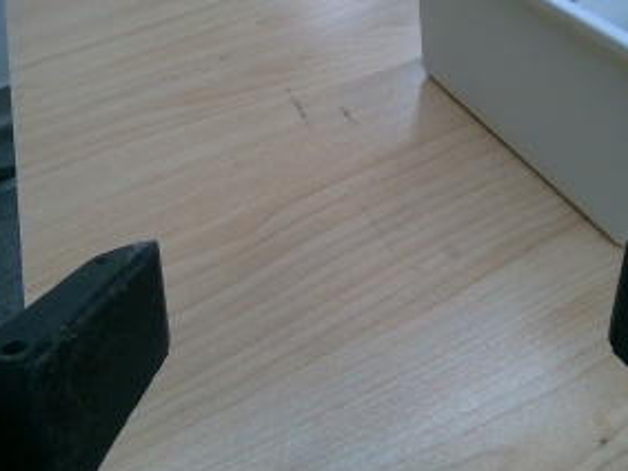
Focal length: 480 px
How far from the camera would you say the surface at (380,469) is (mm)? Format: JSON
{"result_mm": 149}
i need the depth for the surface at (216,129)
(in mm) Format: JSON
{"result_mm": 260}
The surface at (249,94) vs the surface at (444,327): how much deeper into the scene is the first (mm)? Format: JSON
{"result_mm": 101}
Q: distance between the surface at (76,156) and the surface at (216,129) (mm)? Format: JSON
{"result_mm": 76}
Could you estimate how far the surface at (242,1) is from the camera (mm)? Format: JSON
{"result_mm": 344}
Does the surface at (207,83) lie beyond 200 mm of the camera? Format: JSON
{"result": true}
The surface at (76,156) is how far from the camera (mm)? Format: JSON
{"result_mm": 262}
